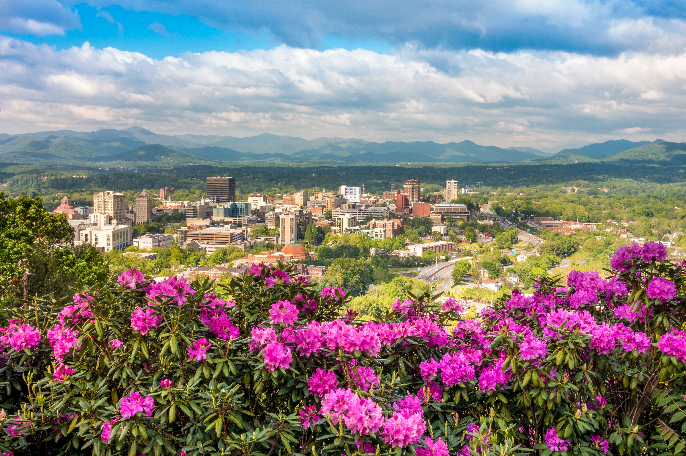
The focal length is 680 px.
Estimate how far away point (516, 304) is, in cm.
289.3
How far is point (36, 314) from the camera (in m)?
2.841
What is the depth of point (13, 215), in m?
4.007
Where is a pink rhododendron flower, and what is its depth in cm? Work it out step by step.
Location: (171, 290)
Opposite edges: (145, 292), (194, 290)
Span in the image = √((194 − 145)² + (292 − 290)²) = 49 px
True span ≈ 20.0 cm
Depth = focal length × true span ÷ span in the image = 680 × 20.0 ÷ 49 = 277.6 cm
